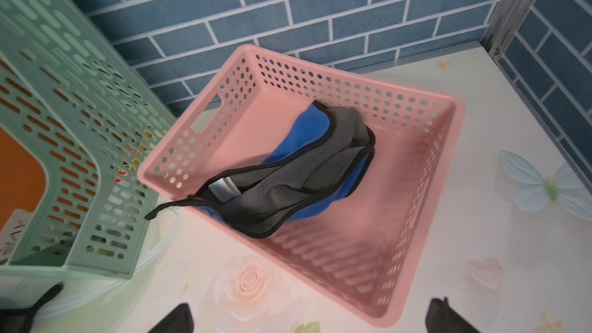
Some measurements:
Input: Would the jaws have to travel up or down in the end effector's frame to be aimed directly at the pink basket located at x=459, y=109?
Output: up
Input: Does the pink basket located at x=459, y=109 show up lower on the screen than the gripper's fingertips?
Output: no
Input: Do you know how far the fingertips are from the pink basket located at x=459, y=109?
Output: 28.7 cm
